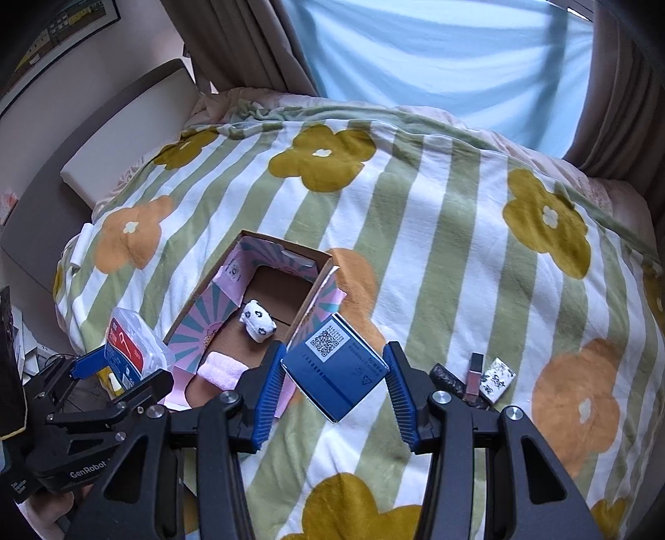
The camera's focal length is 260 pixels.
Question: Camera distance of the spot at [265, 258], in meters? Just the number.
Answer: 0.44

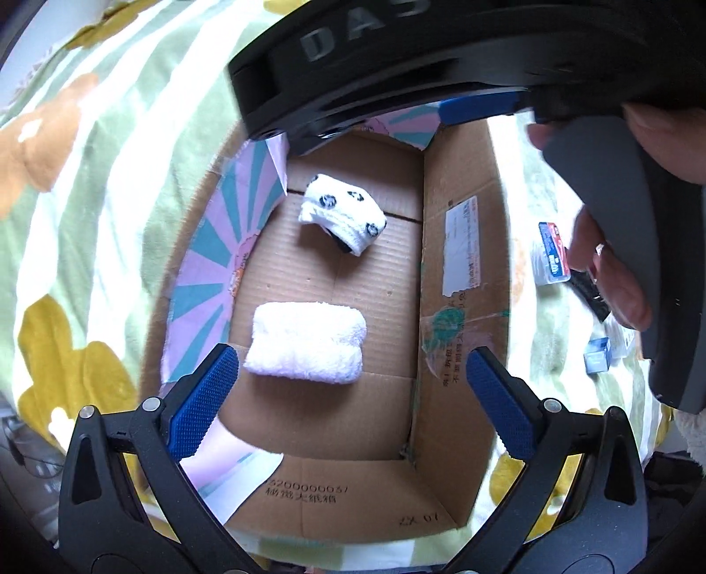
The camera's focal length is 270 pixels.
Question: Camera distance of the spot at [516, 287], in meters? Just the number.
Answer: 0.13

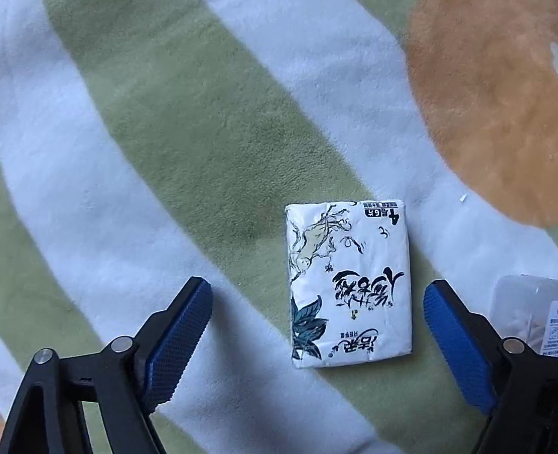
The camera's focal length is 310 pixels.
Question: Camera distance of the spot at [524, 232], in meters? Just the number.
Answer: 0.12

